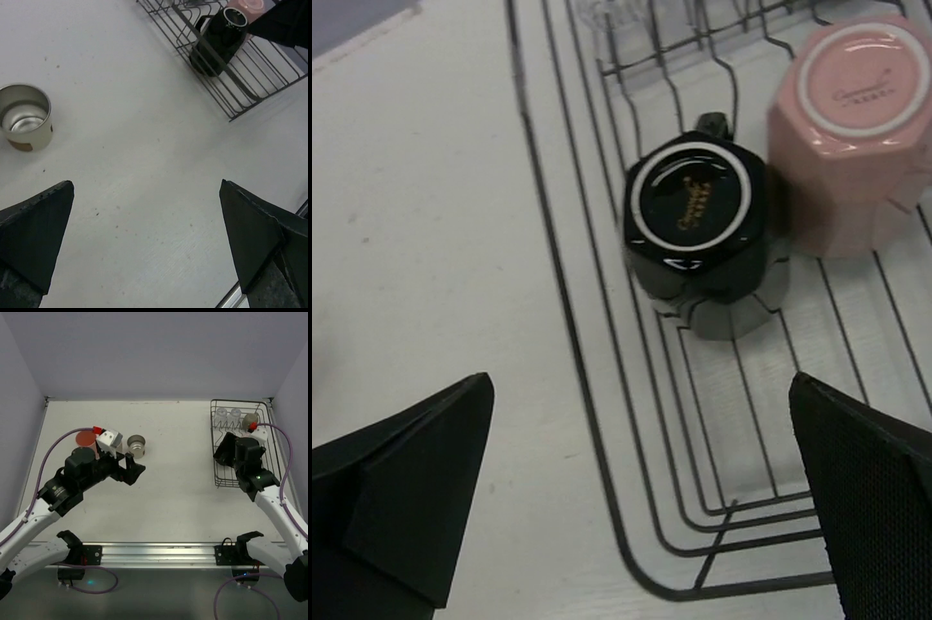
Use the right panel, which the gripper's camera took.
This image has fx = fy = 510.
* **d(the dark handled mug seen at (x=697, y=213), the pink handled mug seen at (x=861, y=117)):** 0.070 metres
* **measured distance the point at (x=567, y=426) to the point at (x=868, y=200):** 0.229 metres
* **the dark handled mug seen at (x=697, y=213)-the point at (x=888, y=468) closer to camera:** the point at (x=888, y=468)
